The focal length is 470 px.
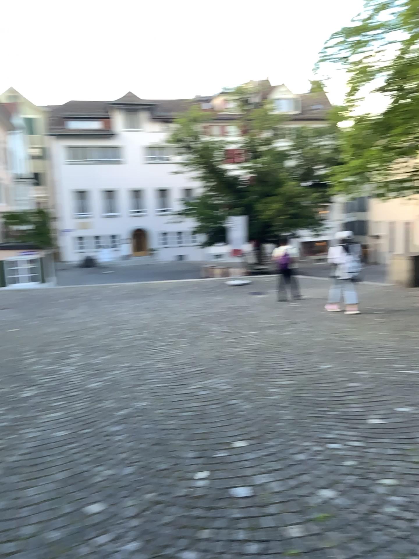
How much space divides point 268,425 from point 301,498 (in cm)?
100

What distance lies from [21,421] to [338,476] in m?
2.50

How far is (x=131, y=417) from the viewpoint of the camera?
3.72 metres

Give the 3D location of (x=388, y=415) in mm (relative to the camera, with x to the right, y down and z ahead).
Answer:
(1341, 1055, 3486)

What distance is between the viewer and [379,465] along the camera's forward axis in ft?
8.88

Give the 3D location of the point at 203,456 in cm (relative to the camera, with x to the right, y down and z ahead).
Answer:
(-4, 115, 294)

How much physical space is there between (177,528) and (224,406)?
1.70 m

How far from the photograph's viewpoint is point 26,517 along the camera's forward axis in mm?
2361

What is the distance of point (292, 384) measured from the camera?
14.4 feet

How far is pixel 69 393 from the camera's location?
4.47 metres

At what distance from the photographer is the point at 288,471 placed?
2.68 metres

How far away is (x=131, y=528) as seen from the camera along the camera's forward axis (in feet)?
7.28

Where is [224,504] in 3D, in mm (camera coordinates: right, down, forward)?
(82, 1174, 2377)

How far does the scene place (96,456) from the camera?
9.92 feet

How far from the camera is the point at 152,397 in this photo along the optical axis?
4.20m
